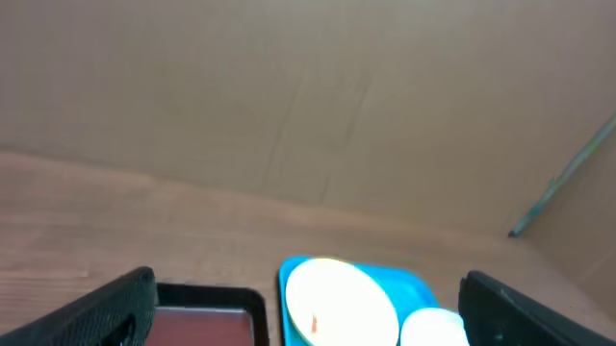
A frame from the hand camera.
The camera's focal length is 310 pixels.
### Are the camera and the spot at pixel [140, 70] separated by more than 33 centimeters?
yes

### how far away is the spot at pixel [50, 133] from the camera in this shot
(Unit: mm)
About 553 millimeters.

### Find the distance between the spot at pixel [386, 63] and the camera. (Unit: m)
I'd estimate 0.624 meters.

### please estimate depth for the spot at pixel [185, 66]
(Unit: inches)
21.6 inches from the camera.

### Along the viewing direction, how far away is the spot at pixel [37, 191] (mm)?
494 millimeters.

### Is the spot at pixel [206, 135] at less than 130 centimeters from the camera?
yes

